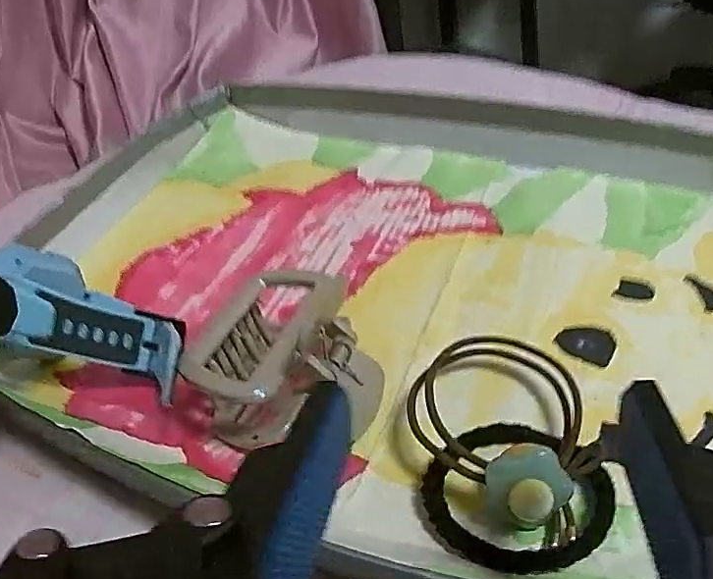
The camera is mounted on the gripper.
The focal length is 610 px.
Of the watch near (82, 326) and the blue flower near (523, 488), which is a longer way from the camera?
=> I think the watch.
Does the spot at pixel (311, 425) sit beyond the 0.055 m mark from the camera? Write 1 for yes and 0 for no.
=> 1
